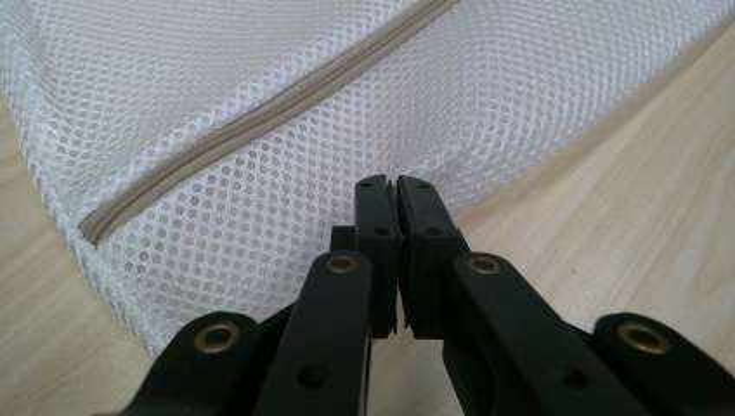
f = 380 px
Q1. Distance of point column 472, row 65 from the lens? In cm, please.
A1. Point column 472, row 65 sits about 12.8 centimetres away.

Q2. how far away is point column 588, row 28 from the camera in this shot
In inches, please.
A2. It's 5.3 inches away.

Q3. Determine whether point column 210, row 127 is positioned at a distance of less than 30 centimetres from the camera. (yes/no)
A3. yes

